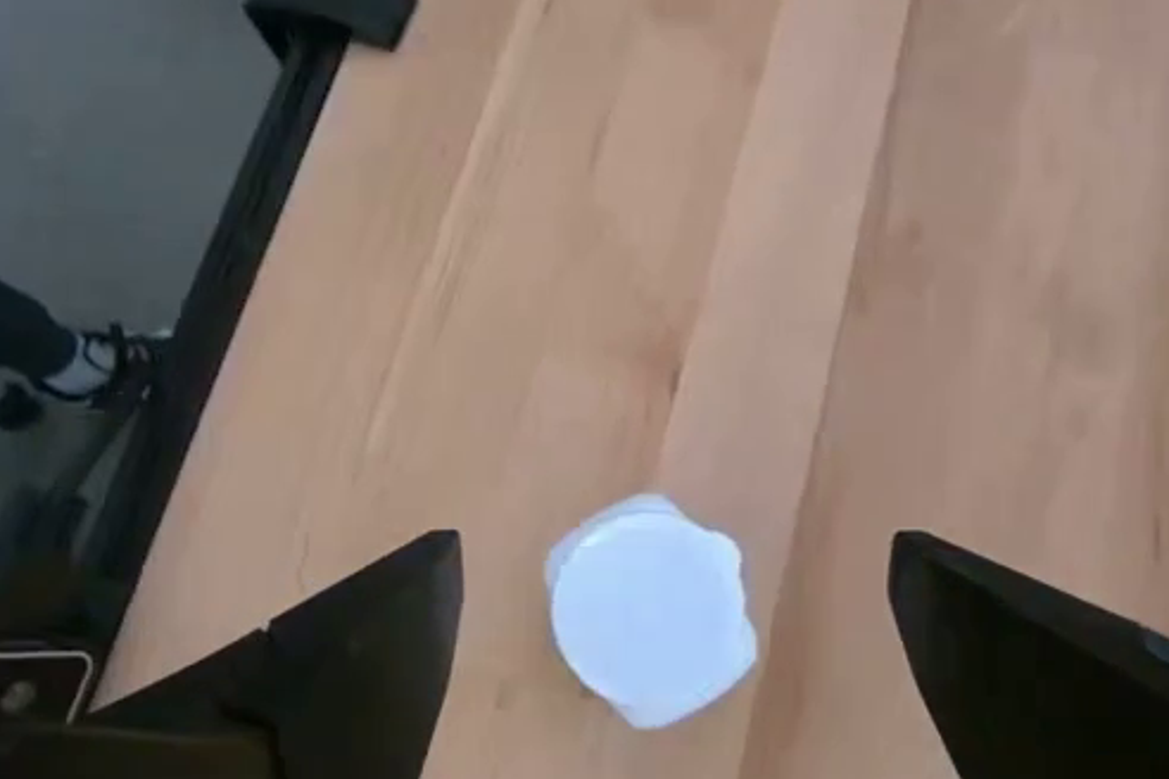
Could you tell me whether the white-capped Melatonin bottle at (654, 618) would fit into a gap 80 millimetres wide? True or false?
true
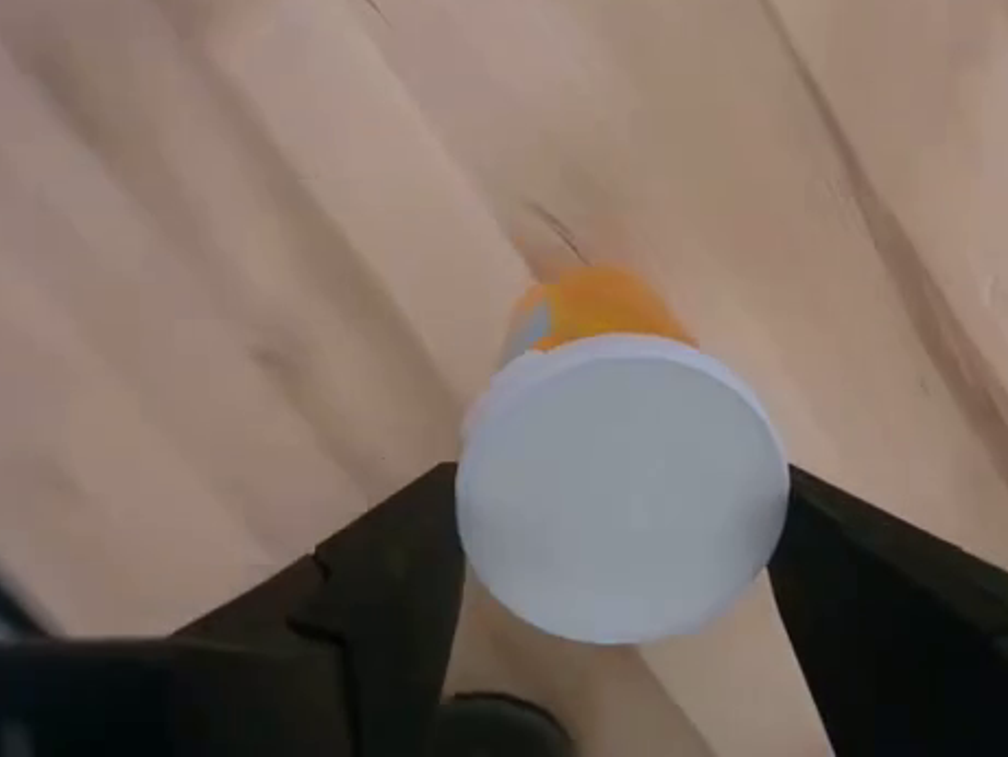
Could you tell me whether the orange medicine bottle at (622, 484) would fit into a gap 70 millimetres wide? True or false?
true
